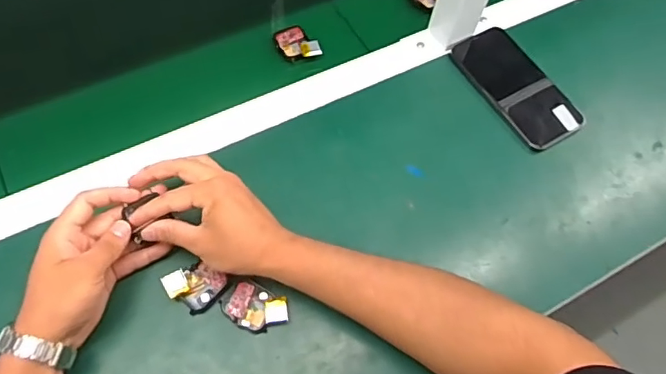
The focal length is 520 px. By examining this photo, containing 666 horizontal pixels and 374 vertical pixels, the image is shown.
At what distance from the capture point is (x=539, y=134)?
1.819ft

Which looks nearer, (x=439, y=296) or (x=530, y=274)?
(x=439, y=296)

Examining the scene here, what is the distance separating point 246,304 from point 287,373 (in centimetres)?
6.8

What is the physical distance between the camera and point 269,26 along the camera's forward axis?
59.7 cm

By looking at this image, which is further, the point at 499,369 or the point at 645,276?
the point at 645,276

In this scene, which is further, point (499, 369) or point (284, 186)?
point (284, 186)

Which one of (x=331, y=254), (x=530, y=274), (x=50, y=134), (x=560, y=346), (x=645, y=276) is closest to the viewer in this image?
(x=560, y=346)

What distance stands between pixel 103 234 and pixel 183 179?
3.12 inches

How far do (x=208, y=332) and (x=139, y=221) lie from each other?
0.11m

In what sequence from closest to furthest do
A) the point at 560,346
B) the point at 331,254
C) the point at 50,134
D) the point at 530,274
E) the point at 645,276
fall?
the point at 560,346 < the point at 331,254 < the point at 530,274 < the point at 50,134 < the point at 645,276

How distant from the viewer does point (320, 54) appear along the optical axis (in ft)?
1.93

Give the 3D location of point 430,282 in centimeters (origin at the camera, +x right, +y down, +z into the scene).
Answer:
(7.8, 7.7, 42.1)

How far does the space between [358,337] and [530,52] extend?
372mm

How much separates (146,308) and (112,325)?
3.0 cm

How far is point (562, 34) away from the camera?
0.62 metres

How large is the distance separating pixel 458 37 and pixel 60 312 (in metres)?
0.48

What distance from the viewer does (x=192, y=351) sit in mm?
447

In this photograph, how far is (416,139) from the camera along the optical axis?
0.55 metres

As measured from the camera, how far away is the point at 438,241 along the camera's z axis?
20.10 inches

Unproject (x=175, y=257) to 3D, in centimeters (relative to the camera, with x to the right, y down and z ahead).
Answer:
(-14.3, 6.4, 47.7)

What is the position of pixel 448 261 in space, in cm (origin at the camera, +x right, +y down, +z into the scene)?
(11.1, 7.1, 50.2)

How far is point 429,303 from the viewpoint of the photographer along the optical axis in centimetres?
41.4

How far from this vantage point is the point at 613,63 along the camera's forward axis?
24.46 inches
